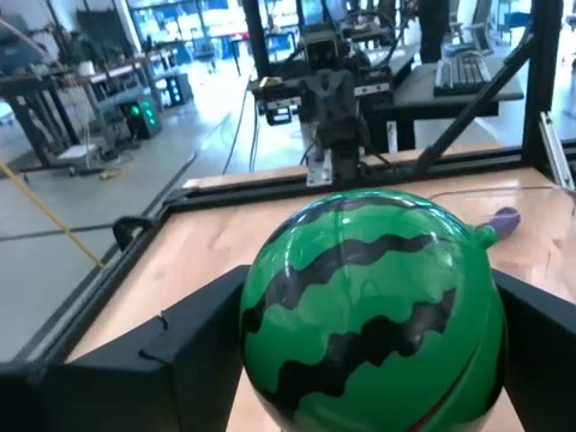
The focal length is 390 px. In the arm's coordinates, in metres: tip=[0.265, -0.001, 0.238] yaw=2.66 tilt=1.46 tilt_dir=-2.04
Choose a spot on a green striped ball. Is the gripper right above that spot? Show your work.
Green striped ball: at (370, 309)
Spot straight below the gripper: below the picture
Error right in the picture ~ -0.001 m
Error up in the picture ~ -0.035 m, after correcting for the viewing angle (in raw pixels, the point is above the landing spot)
Picture right, in the arm's axes = (cos(yaw), sin(yaw)) = (cos(2.66), sin(2.66)) = (-0.886, 0.463)
Picture up, in the arm's axes = (-sin(yaw), cos(yaw)) = (-0.463, -0.886)
Move = error right * picture right + error up * picture up = -0.001 * (-0.886, 0.463) + (-0.035) * (-0.463, -0.886) = (0.017, 0.031) m
Goal = tip + move = (0.265, -0.001) + (0.017, 0.031) = (0.282, 0.030) m
Distance to move = sqrt(0.017**2 + 0.031**2) = 0.035 m
Lined up (within 0.02 m)? 0.035 >= 0.02, so no
